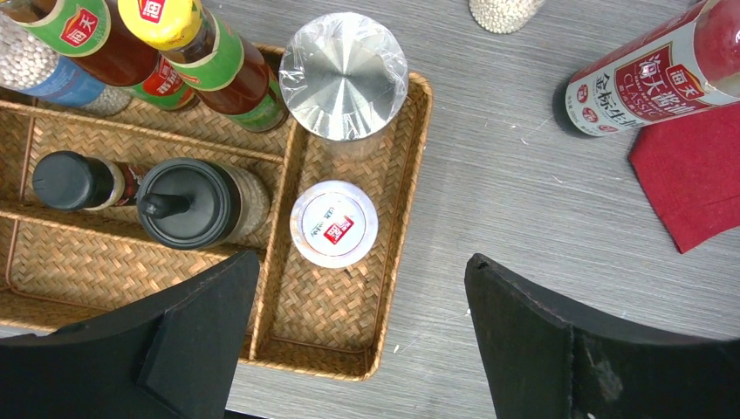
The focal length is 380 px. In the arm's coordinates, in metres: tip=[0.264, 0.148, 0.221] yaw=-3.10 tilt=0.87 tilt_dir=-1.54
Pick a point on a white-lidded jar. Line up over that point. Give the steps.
White-lidded jar: pixel (332, 216)
Going straight down, the gripper lands at: (358, 239)
Offset right in the image ≈ -0.018 m
Offset up in the image ≈ 0.017 m
Image right, in the arm's axes = (cos(yaw), sin(yaw)) = (cos(-3.10), sin(-3.10)) = (-0.999, -0.042)
Image up, in the arm's axes = (-sin(yaw), cos(yaw)) = (0.042, -0.999)
Move = offset right × image right + offset up × image up = -0.018 × (-0.999, -0.042) + 0.017 × (0.042, -0.999) = (0.019, -0.016) m
Target = tip + move = (0.264, 0.148) + (0.019, -0.016) = (0.283, 0.132) m
Length of the move = √(0.019² + (-0.016)²) = 0.025 m
Lined up already (within 0.02 m)? 0.025 ≥ 0.02, so no
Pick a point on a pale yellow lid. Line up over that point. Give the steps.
Pale yellow lid: pixel (162, 21)
Going straight down, the gripper lands at: (358, 239)
Offset right in the image ≈ -0.085 m
Offset up in the image ≈ 0.102 m
Image right, in the arm's axes = (cos(yaw), sin(yaw)) = (cos(-3.10), sin(-3.10)) = (-0.999, -0.042)
Image up, in the arm's axes = (-sin(yaw), cos(yaw)) = (0.042, -0.999)
Move = offset right × image right + offset up × image up = -0.085 × (-0.999, -0.042) + 0.102 × (0.042, -0.999) = (0.089, -0.098) m
Target = tip + move = (0.264, 0.148) + (0.089, -0.098) = (0.353, 0.050) m
Length of the move = √(0.089² + (-0.098)²) = 0.132 m
Lined up already (within 0.02 m)? 0.132 ≥ 0.02, so no
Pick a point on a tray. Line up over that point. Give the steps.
Tray: pixel (83, 262)
Going straight down, the gripper lands at: (358, 239)
Offset right in the image ≈ -0.261 m
Offset up in the image ≈ -0.028 m
Image right, in the arm's axes = (cos(yaw), sin(yaw)) = (cos(-3.10), sin(-3.10)) = (-0.999, -0.042)
Image up, in the arm's axes = (-sin(yaw), cos(yaw)) = (0.042, -0.999)
Move = offset right × image right + offset up × image up = -0.261 × (-0.999, -0.042) + (-0.028) × (0.042, -0.999) = (0.260, 0.039) m
Target = tip + move = (0.264, 0.148) + (0.260, 0.039) = (0.524, 0.187) m
Length of the move = √(0.260² + 0.039²) = 0.263 m
Lined up already (within 0.02 m)? 0.263 ≥ 0.02, so no
